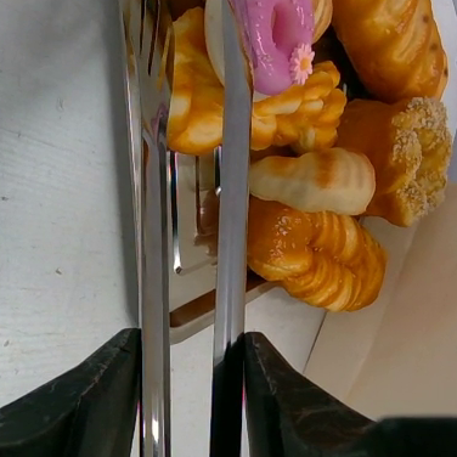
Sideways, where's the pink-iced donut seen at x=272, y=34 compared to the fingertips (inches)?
From here, 1.4 inches right.

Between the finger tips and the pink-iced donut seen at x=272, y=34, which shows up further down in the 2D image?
In the 2D image, the finger tips appear further down.

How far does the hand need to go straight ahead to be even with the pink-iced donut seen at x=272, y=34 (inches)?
I'd say 6.7 inches.

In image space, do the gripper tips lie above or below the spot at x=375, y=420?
The gripper tips appear above the spot at x=375, y=420 in the image.

